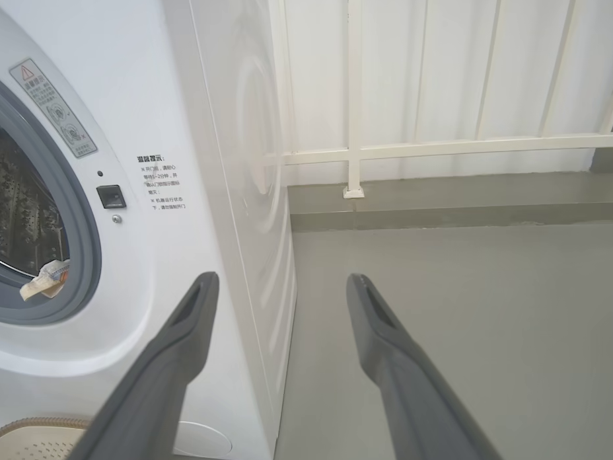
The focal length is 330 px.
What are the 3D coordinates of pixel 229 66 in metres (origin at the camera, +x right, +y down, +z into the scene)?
(-0.074, -0.155, 0.314)

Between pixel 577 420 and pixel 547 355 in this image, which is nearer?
pixel 577 420

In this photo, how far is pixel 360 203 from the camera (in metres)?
1.139

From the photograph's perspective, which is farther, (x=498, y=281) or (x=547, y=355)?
(x=498, y=281)

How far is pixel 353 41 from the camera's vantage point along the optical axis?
974 mm

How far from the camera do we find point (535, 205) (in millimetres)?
1014

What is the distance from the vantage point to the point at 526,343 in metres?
0.642

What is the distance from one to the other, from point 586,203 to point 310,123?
84.9cm

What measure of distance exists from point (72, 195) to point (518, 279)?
915 mm

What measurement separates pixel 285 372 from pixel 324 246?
504 millimetres

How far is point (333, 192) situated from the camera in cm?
123.8

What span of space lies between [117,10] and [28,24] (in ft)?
0.216

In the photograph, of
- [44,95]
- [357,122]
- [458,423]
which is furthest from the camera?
[357,122]

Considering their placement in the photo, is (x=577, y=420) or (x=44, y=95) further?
(x=577, y=420)

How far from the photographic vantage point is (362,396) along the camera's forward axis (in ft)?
1.833

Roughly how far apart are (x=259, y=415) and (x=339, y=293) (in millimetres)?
465

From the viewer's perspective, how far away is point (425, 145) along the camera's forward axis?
1.104 metres

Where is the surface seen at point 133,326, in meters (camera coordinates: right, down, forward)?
(-0.194, 0.108, 0.338)

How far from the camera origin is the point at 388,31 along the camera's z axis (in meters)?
1.003

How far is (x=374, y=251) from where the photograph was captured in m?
0.986

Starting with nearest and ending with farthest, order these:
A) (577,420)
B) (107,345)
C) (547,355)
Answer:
(107,345)
(577,420)
(547,355)

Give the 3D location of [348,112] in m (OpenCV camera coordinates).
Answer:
(0.132, -0.378, 1.105)

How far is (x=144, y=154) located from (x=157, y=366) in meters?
0.209
